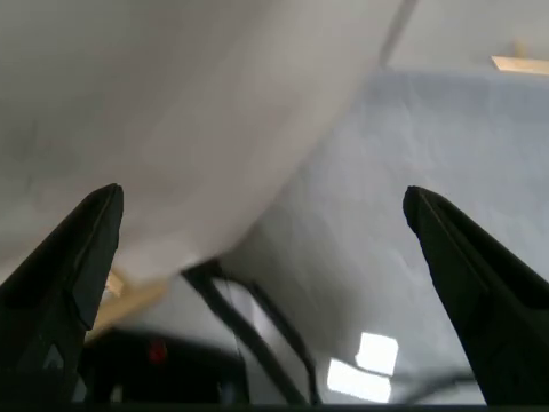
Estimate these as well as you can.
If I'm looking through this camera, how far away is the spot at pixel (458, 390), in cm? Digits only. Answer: 71.0
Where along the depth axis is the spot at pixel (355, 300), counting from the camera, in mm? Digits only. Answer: 725
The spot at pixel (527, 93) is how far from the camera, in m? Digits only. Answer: 0.692
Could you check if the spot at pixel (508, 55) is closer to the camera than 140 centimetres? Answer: Yes.
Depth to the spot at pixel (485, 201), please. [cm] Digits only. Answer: 69.9
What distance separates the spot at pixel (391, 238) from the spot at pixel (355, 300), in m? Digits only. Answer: 0.135
